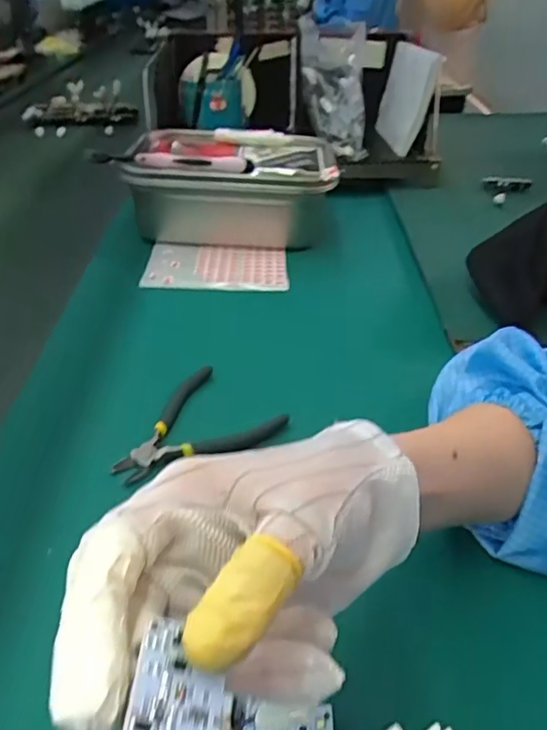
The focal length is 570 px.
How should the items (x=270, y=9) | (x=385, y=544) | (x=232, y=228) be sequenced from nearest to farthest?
1. (x=385, y=544)
2. (x=232, y=228)
3. (x=270, y=9)

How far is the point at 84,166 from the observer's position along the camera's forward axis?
2.114 ft

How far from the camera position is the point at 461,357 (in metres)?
0.432

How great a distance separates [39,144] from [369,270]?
2.466 ft

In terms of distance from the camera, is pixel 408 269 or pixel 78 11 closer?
pixel 408 269

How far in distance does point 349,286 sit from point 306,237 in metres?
0.095

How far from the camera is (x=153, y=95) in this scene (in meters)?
0.795

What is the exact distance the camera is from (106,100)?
1196 millimetres

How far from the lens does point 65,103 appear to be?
1.160 meters

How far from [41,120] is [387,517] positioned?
1.199 m

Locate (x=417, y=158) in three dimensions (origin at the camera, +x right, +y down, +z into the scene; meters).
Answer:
(0.208, -0.298, 0.827)

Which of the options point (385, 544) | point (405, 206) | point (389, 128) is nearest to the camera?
point (385, 544)

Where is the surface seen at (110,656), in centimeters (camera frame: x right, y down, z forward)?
(-4.0, 7.1, 14.0)

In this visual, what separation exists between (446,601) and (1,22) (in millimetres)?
1115

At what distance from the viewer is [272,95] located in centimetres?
105.4

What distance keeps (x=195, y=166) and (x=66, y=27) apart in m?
2.186

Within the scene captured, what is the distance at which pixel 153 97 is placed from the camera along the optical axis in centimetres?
79.7

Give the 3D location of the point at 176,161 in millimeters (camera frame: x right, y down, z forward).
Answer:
(-108, -228, 642)

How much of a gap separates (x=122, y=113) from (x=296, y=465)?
1191 mm

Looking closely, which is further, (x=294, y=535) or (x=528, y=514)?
(x=528, y=514)

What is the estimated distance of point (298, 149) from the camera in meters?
0.724

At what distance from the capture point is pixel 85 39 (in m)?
2.359
